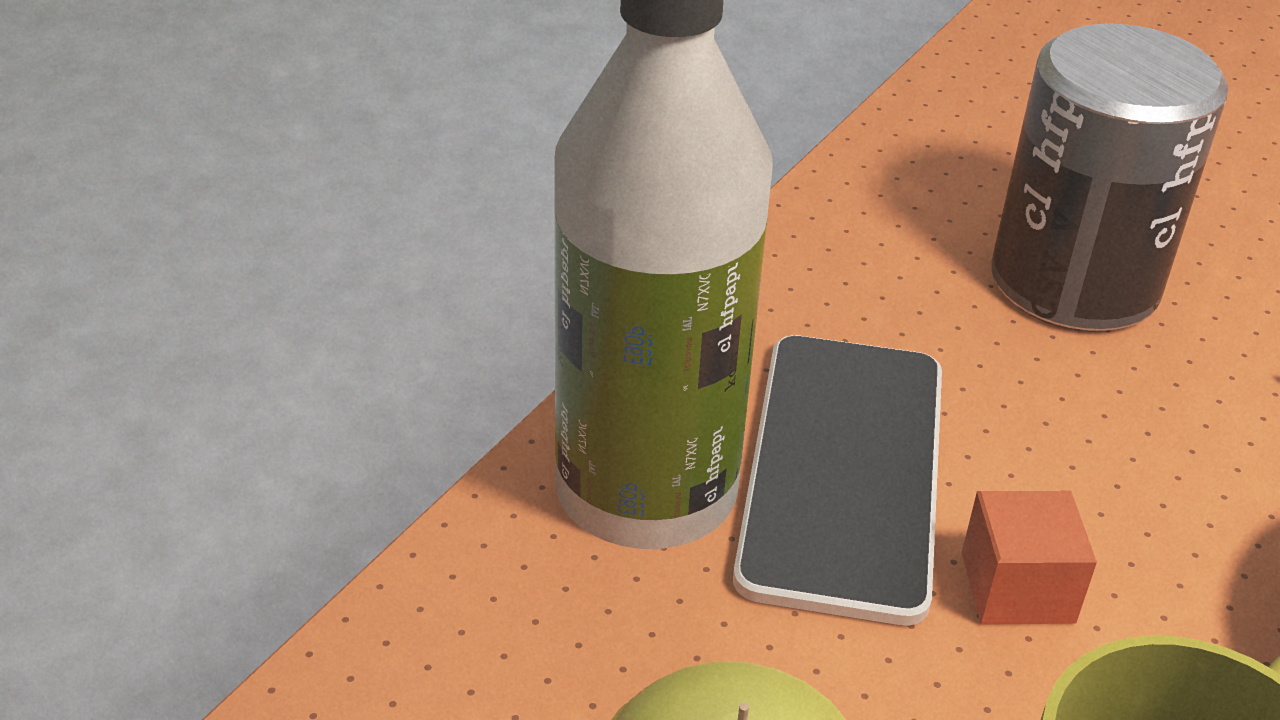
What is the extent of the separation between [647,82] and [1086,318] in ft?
0.905

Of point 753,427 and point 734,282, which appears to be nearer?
point 734,282

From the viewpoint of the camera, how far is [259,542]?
162.4 centimetres

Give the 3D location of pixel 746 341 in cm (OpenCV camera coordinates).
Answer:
(3.5, -0.6, 50.5)

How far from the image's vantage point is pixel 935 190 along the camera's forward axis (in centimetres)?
72.6

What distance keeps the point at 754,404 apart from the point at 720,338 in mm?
120

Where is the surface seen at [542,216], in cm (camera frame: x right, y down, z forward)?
(-13.4, -19.8, 210.1)

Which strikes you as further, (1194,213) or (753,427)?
(1194,213)

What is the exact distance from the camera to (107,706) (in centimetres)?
145.7

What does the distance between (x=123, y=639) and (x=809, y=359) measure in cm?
111.2

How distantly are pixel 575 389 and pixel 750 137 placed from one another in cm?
10.7

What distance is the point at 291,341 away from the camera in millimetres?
1879

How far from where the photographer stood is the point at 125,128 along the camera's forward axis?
2.235 meters

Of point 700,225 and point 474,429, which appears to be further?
point 474,429

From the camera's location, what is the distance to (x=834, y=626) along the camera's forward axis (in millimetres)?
520

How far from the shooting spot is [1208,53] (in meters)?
0.839

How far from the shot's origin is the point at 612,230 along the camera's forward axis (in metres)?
0.459
